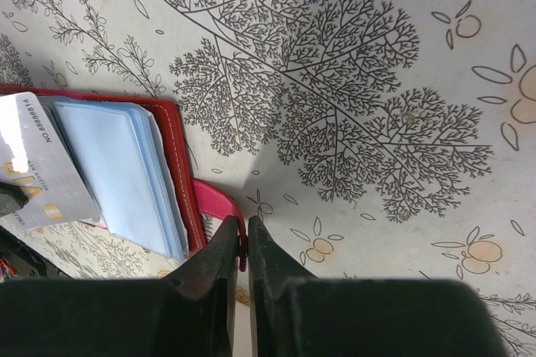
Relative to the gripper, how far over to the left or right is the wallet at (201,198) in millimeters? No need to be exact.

left 22 millimeters

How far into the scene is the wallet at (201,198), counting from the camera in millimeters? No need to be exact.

166 millimeters

